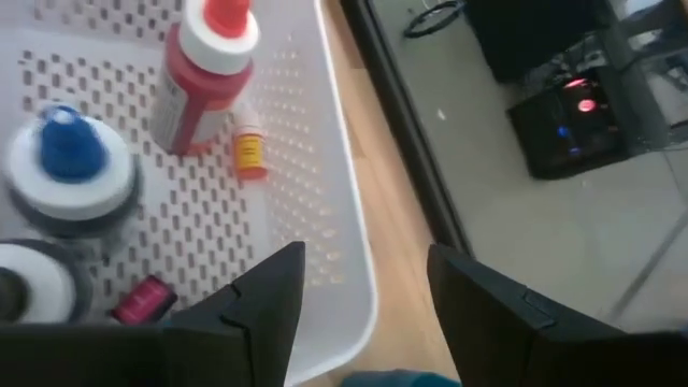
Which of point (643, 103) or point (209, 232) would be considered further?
point (643, 103)

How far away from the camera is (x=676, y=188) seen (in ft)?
11.09

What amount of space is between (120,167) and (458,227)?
0.844 ft

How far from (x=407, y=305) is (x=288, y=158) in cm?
14.9

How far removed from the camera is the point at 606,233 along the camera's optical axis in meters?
2.40

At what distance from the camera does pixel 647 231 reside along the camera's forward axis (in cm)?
276.9

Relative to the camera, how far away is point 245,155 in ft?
0.67

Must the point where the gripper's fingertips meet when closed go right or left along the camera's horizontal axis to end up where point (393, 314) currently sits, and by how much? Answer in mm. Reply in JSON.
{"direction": "right", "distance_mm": 29}

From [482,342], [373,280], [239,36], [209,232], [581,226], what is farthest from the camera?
[581,226]

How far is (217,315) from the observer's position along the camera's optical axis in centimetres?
6.1

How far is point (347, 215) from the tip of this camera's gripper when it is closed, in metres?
0.05

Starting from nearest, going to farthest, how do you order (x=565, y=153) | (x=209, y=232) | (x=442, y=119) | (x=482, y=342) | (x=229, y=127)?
(x=482, y=342) < (x=209, y=232) < (x=229, y=127) < (x=442, y=119) < (x=565, y=153)

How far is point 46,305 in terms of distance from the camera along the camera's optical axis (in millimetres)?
82

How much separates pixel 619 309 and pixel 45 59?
2.96m

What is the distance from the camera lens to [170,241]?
0.19 metres

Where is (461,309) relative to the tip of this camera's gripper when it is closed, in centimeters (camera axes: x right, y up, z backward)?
(1.8, -0.9, 2.7)

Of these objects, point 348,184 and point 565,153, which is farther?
point 565,153

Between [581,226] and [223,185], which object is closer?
[223,185]

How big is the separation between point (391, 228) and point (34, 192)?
22.6 cm

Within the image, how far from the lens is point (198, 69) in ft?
0.45

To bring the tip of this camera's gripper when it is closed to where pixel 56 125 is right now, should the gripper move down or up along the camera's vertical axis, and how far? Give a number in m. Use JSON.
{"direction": "up", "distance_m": 0.034}

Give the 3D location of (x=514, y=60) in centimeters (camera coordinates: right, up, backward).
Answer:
(102.7, 79.9, -204.9)

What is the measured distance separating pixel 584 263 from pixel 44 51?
2.64 meters

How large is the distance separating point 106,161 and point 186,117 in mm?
71

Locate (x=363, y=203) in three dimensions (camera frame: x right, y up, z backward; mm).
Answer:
(18, -6, -270)

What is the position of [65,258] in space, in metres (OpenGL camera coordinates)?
(-0.077, -0.017, -0.096)

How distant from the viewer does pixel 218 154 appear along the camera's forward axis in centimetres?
21.2
